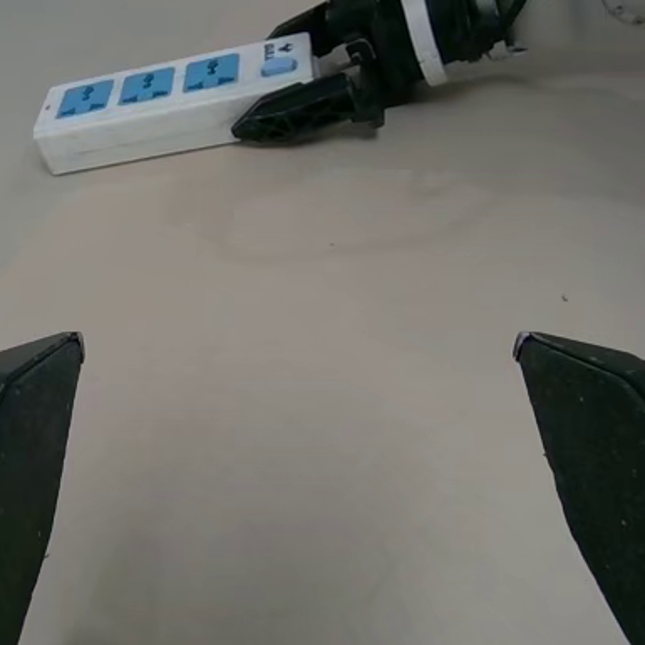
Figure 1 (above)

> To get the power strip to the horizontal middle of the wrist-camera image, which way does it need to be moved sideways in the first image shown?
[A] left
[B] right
B
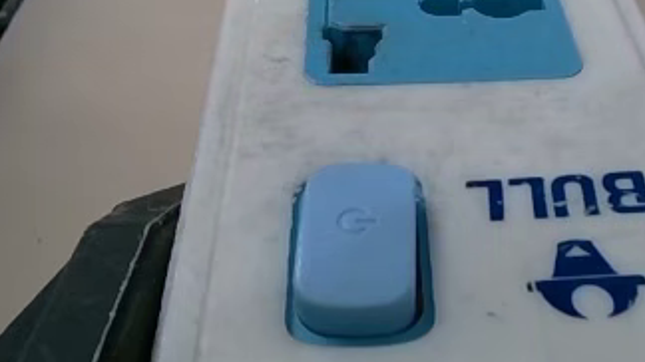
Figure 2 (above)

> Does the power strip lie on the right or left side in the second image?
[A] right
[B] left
A
